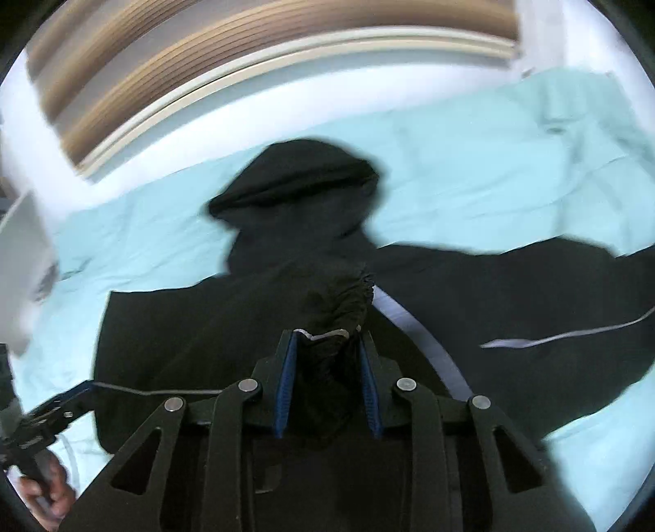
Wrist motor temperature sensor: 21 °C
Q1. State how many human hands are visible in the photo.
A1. One human hand is visible, at the lower left.

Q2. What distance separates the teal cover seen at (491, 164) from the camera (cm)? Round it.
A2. 35 cm.

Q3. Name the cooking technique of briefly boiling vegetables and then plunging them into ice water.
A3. Blanching

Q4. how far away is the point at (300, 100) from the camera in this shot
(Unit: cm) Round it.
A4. 52 cm.

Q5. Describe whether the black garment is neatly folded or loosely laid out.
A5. Loosely laid out and rumpled

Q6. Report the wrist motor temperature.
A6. The wrist motor temperature is 21 °C.

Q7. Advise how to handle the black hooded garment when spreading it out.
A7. Grip the fabric gently by an edge and pull slowly so that it doesn't bunch up or snag.

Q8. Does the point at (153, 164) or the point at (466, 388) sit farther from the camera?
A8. The point at (153, 164).

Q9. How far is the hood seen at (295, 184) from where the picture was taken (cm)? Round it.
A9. 37 cm.

